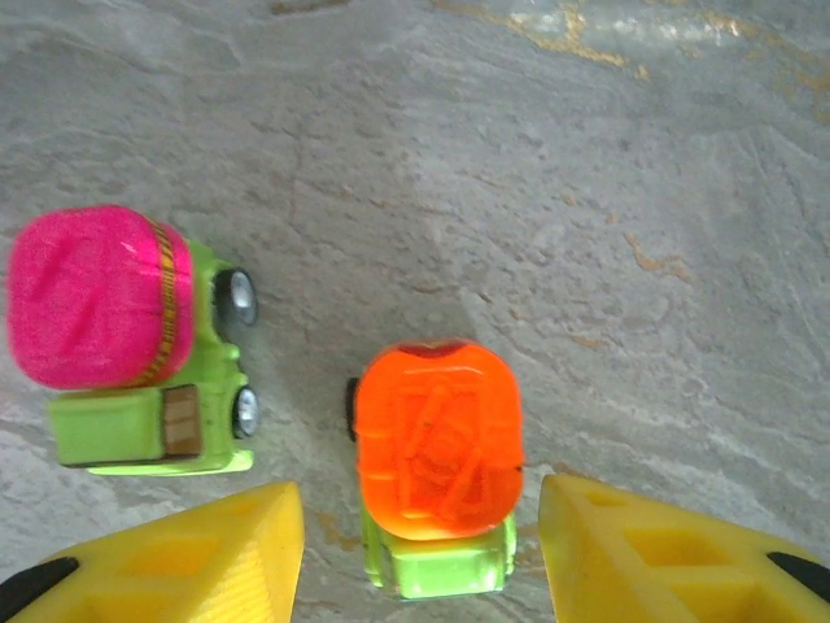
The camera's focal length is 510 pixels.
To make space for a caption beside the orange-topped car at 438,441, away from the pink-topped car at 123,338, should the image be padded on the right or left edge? right
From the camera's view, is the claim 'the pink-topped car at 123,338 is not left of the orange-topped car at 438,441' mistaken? yes
